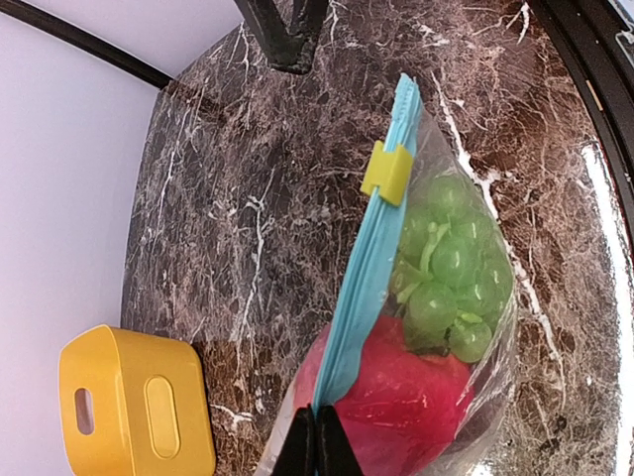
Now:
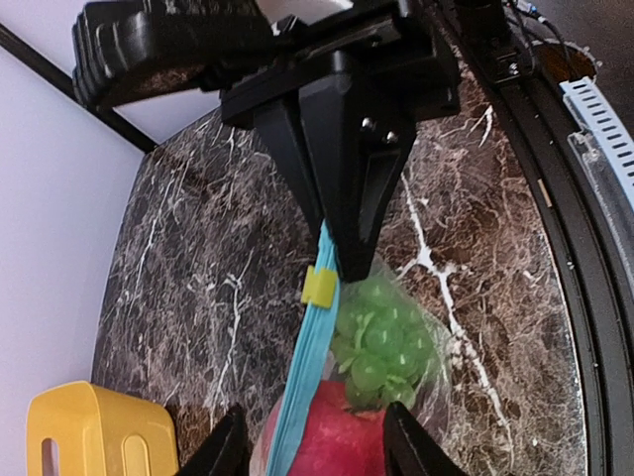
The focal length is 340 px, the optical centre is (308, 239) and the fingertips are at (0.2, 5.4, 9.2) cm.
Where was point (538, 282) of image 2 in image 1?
[593, 193]
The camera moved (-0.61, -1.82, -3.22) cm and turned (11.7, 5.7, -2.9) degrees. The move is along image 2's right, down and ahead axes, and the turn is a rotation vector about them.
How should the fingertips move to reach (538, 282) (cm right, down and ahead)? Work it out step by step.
Match in image 1: (593, 193)
Lens distortion: too large to triangulate
Estimated depth: about 22.8 cm
Right of the camera: about 18.4 cm
Down from the camera: about 3.4 cm
From the fingertips = (right, down, depth) - fingertips = (18.4, 3.4, 22.8) - (0.2, 5.4, 9.2) = (18.2, -2.0, 13.6) cm
Between the fingers? no
